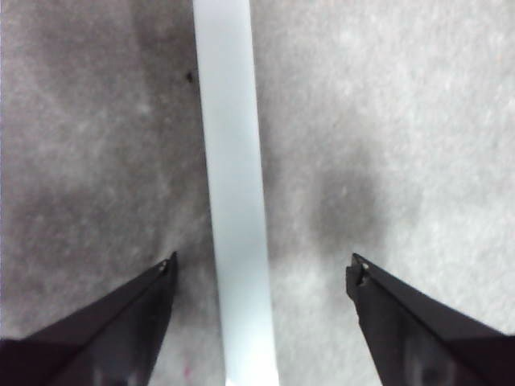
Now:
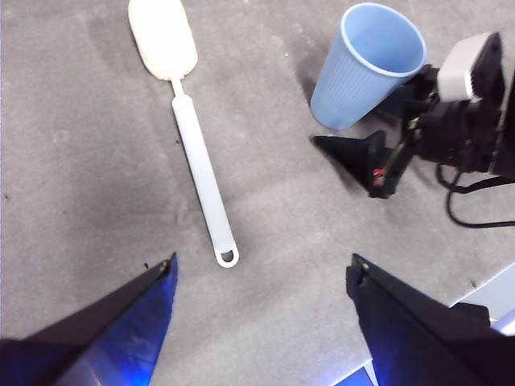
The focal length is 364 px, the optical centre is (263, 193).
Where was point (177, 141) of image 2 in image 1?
[189, 75]
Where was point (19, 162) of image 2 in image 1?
out of view
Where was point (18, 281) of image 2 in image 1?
out of view
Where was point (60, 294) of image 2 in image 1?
out of view
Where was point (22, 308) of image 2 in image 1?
out of view
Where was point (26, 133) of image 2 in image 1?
out of view
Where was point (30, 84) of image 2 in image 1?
out of view
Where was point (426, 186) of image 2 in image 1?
out of view
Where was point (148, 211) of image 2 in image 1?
[83, 255]
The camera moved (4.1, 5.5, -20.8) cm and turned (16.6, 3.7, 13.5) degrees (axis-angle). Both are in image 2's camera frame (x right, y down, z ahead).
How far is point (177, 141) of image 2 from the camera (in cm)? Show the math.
Same point in image 1: (189, 75)
Lens distortion: small
Without the rotation = (189, 75) rotated by (-16.6, -3.7, -13.5) degrees = (155, 205)
Parallax in y = 205 - 141 = 64 px
Pixels from centre = 205 - 193 = 12 px
Depth = (focal length * move down - pixels from centre * move ahead) / parallax = (364 * 5.5 - 12 * (-20.8)) / 64 = (2002 - (-249.6)) / 64 = 2251.6 / 64 = 35.2 cm
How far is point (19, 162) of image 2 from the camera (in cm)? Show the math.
Same point in image 1: out of view, so can't triangulate
Depth ~ 30.8 cm
